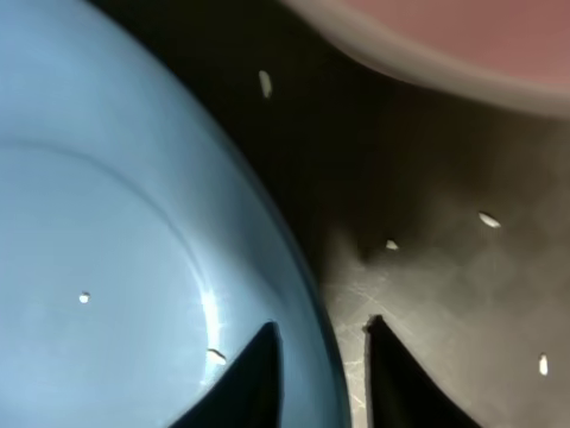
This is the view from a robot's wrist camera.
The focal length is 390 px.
Question: How far off is the blue plate at pixel (83, 178) from whoever took this picture, in inches?
Answer: 4.6 in

Question: The brown tray at pixel (475, 296) is how far from the camera, in inches?
Answer: 4.4 in

Question: How far from the camera would you say the pink-and-white cup at pixel (510, 48) is, in inches?
Answer: 3.7 in

